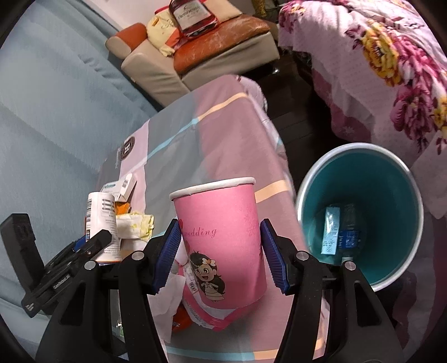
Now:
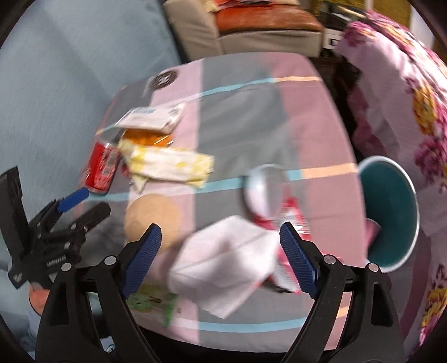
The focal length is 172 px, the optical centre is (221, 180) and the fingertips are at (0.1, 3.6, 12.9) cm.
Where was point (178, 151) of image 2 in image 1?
[132, 215]
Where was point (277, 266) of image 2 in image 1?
[187, 305]
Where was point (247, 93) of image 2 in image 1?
[176, 144]
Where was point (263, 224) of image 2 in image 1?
[180, 269]
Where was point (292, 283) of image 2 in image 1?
[203, 321]
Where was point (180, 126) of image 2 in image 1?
[135, 191]
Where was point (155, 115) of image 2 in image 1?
[115, 188]
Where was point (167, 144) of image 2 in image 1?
[128, 210]
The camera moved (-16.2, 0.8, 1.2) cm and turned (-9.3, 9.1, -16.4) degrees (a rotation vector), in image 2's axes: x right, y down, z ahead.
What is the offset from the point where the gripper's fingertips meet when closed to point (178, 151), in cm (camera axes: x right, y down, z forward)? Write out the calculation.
In image 1: (132, 215)
Lens distortion: too large to triangulate
Estimated depth ≈ 26.3 cm
Right of the camera = (x - centre x) · depth / focal length = (178 - 221) · 26.3 / 172 = -6.6 cm
Down from the camera = (y - centre y) · depth / focal length = (151 - 180) · 26.3 / 172 = -4.4 cm
From the fingertips = (right, down, depth) - fingertips = (-6.6, -4.4, 26.3) - (0.1, 3.6, 12.9) = (-6.7, -8.0, 13.4) cm
Would the fingertips close on that exact spot? no
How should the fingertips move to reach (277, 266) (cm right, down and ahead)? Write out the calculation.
In image 1: (187, 305)
Lens distortion: too large to triangulate
Estimated depth ≈ 16.0 cm
Right of the camera ≈ 6.0 cm
Down from the camera ≈ 9.2 cm
From the fingertips = (right, down, depth) - fingertips = (6.0, 9.2, 16.0) - (0.1, 3.6, 12.9) = (5.9, 5.6, 3.1) cm
Would the fingertips close on that exact spot? no
